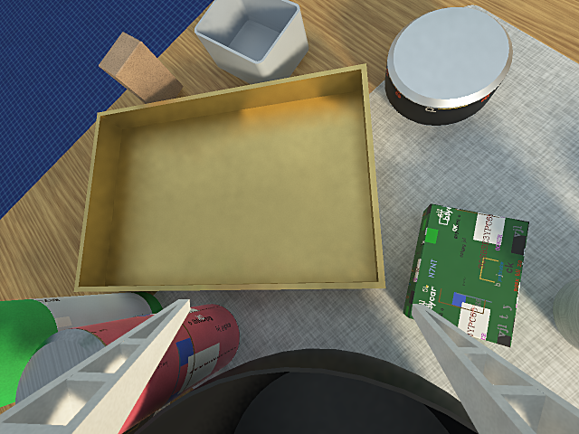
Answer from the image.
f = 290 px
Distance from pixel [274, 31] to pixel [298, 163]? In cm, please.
15
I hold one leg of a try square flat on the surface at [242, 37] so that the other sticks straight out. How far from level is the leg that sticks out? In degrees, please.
90
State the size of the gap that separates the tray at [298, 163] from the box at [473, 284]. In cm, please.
2
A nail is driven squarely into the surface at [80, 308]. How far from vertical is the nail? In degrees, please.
90
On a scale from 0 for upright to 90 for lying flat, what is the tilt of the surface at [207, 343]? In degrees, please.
0
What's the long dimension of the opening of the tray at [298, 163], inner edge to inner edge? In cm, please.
25
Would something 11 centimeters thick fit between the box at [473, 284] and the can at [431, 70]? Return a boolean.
false
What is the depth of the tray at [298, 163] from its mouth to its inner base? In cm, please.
3
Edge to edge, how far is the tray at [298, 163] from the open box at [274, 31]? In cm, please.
1
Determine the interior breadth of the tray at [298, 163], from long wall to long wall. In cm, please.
17
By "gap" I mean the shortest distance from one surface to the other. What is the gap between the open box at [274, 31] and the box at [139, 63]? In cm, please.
4
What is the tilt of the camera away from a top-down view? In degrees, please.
18
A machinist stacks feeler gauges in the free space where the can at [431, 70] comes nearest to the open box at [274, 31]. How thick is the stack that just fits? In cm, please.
8
